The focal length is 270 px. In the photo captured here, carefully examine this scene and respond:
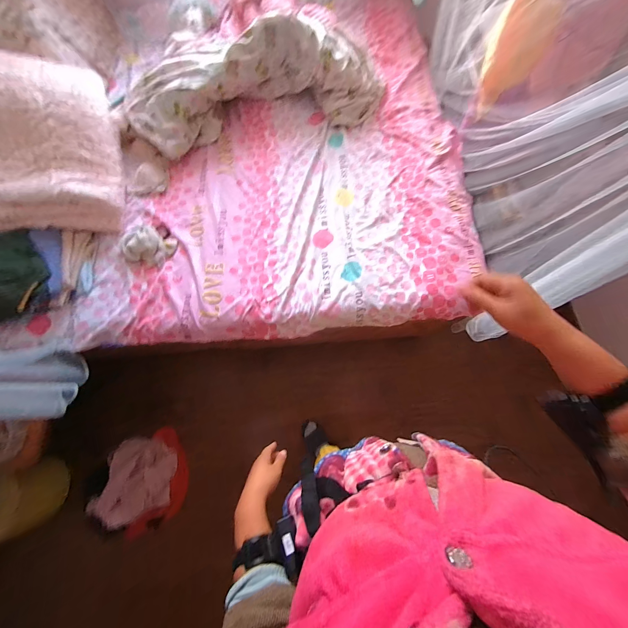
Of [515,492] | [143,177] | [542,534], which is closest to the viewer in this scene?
[542,534]

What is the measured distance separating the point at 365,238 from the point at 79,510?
6.712 ft

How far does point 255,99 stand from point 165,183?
1.934ft

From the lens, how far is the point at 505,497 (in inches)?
11.27

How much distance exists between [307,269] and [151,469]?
1.25 metres

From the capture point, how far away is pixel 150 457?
1379 millimetres

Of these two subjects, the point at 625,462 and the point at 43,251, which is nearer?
the point at 625,462

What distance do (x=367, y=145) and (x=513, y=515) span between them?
1332 millimetres

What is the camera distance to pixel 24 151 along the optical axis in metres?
0.94

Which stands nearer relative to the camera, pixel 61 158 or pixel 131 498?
pixel 61 158

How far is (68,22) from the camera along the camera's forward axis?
122.8 centimetres

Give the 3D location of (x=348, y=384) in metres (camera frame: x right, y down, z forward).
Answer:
(0.194, 0.400, 1.558)

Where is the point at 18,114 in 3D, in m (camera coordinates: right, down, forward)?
(-0.997, -0.672, 0.922)

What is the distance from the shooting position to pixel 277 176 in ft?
3.84

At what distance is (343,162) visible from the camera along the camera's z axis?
1.18 m

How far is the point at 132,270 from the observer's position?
3.389 ft

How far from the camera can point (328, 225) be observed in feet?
3.56

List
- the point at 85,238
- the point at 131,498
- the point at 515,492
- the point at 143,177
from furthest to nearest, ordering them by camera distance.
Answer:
the point at 131,498
the point at 143,177
the point at 85,238
the point at 515,492

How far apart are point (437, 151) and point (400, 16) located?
949 millimetres

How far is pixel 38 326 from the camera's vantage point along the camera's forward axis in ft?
3.22

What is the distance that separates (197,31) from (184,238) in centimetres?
109.0

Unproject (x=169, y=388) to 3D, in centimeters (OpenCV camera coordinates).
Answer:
(-86.7, 44.8, 163.9)
